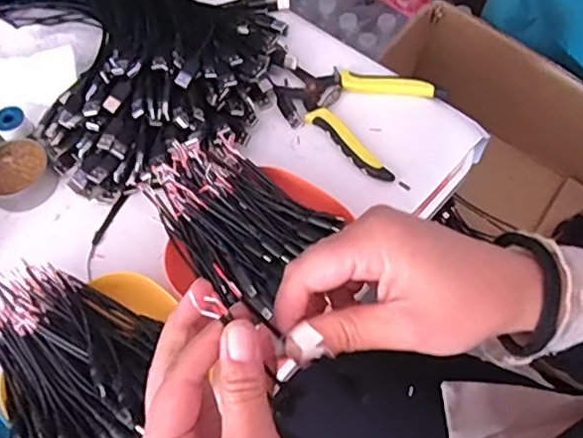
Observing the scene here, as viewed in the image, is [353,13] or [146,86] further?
[353,13]

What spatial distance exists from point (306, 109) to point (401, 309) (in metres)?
0.313

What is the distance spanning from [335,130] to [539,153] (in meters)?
0.435

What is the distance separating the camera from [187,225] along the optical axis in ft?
1.486

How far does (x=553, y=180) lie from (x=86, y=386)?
700 millimetres

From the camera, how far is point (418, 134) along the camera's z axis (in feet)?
1.712

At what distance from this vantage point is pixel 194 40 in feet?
1.835

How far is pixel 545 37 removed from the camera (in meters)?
0.746

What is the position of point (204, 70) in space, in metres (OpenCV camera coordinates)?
(-0.082, -0.140, 0.536)

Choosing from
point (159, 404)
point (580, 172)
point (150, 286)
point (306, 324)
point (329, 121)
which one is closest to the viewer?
point (159, 404)

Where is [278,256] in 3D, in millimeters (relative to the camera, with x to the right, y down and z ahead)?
(-10, 28, 428)

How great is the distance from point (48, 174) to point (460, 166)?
1.219ft

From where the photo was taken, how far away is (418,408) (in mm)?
454

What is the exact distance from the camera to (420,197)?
0.499 metres

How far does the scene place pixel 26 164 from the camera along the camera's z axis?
1.769 feet

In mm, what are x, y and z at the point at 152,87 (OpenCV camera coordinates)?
(-129, -121, 530)

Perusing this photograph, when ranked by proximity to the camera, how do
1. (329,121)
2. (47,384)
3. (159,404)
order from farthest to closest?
(329,121)
(47,384)
(159,404)

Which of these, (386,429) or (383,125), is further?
(383,125)

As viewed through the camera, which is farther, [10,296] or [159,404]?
[10,296]

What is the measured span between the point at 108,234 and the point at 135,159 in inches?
2.78

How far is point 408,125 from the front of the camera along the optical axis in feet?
1.730

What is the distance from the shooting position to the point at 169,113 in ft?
1.670

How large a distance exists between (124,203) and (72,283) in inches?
3.82
